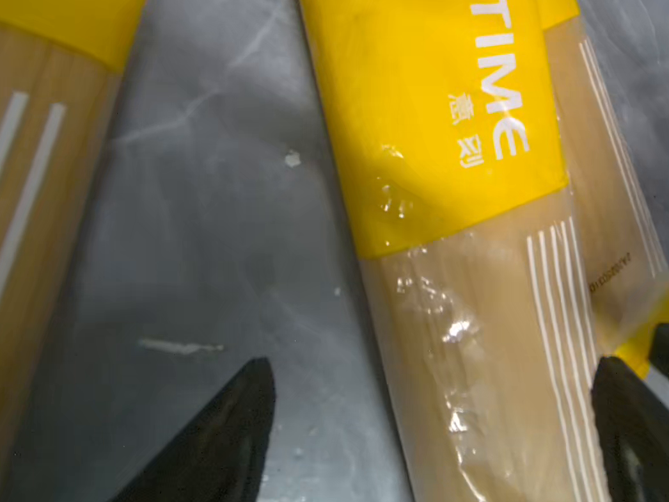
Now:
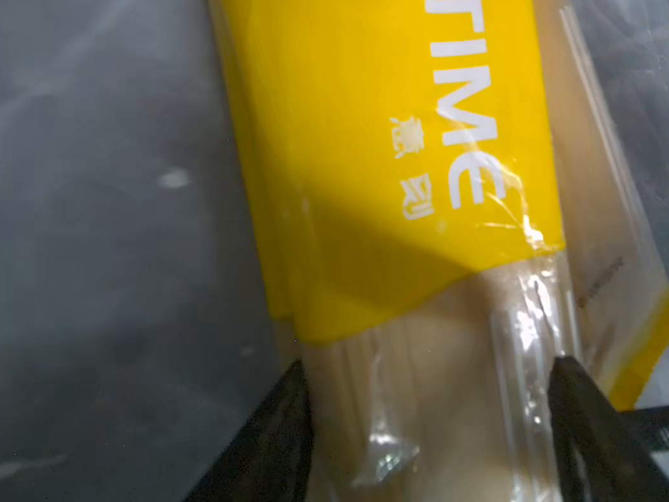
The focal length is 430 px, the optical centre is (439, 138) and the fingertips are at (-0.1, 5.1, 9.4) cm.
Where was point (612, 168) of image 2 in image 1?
[622, 177]
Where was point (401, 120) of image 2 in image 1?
[457, 96]
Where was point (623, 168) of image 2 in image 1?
[633, 179]
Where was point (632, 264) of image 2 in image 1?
[639, 259]
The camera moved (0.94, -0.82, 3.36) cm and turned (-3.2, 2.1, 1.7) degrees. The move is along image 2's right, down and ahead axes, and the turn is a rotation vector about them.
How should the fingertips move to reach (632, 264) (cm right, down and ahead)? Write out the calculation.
Match in image 1: (639, 259)
Lens distortion: small
Without the rotation = (639, 259) rotated by (3.2, -2.1, -1.7) degrees = (621, 226)
Disparity in y = 226 - 264 = -38 px
Pixels from centre = 226 - 138 = 88 px
Depth = (focal length * move down - pixels from centre * move ahead) / disparity = (430 * (-0.82) - 88 * 3.36) / (-38) = (-352.6 - 295.68) / (-38) = -648.28 / (-38) = 17.1 cm
Right of the camera ≈ 7.7 cm
Down from the camera ≈ 4.7 cm
Offset = (right, down, depth) - fingertips = (7.7, 4.7, 17.1) - (-0.1, 5.1, 9.4) = (7.8, -0.4, 7.7) cm
Between the fingers? no
